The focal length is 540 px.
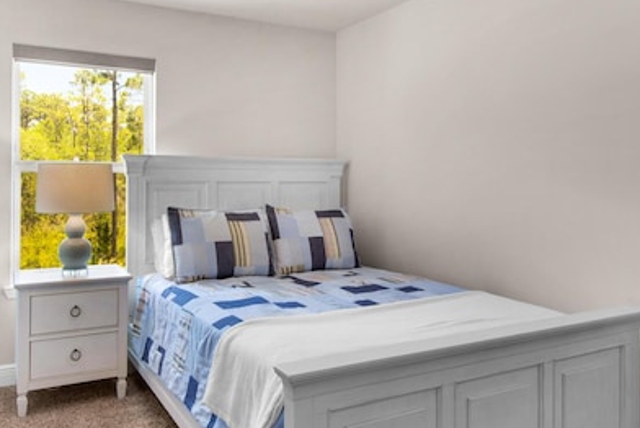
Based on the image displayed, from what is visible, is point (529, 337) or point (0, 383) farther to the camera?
point (0, 383)

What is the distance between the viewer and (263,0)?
11.3 ft

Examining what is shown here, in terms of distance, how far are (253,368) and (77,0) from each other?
2629 millimetres

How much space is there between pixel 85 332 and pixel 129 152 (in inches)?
46.6

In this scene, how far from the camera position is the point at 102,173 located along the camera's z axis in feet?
9.85

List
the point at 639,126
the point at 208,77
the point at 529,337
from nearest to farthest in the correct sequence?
the point at 529,337 → the point at 639,126 → the point at 208,77

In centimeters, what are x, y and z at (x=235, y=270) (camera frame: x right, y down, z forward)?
(-49, 32, 315)

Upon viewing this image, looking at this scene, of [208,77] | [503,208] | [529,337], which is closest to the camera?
[529,337]

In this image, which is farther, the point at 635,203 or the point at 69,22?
the point at 69,22

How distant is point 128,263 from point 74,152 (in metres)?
0.79

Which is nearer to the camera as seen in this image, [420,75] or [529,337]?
[529,337]

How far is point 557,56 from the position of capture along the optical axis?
2702 mm

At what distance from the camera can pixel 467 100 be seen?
3193mm

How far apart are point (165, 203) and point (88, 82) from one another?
931 millimetres

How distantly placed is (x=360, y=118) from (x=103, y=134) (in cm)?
184

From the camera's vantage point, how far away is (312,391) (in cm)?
155

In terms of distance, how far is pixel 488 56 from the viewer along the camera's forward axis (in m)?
3.05

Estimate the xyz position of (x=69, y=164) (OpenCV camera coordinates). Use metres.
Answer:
(-1.39, -0.28, 2.90)

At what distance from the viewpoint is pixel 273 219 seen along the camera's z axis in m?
3.45

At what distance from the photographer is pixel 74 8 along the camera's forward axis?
10.5 ft

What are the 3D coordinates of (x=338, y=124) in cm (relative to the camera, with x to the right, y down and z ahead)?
(14, -71, 430)

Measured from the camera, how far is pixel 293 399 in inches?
60.3

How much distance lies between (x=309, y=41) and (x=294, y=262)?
5.94 feet
